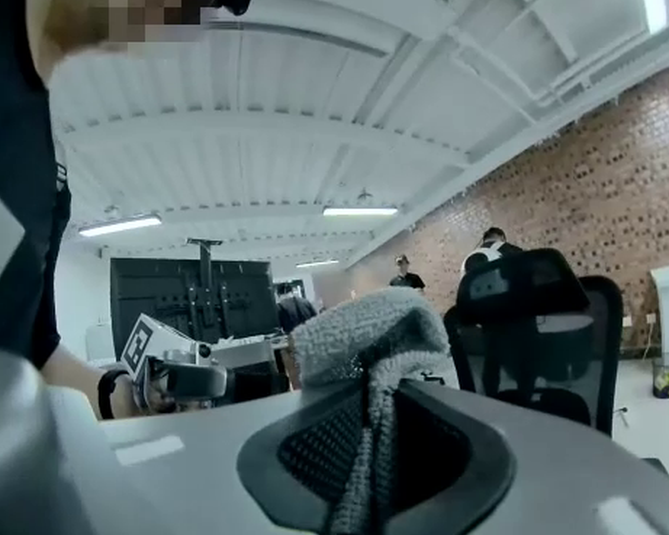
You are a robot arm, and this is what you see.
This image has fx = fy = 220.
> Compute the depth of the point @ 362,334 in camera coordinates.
0.10 m
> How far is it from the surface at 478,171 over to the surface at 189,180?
3.49 m
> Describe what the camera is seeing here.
A tilted wide-angle view of a grey fuzzy item held in a dark gripper over a pale surface, with someone at the left holding a device with a black-and-white marker, and a mesh chair, a large screen and other people behind.
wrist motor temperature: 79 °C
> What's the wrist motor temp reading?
79 °C
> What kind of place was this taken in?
It's an indoor office or lab-type room with a brick wall and a white beamed ceiling.
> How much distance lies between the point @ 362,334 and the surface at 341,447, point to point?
0.05 m
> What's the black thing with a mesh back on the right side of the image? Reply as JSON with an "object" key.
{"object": "office chair"}
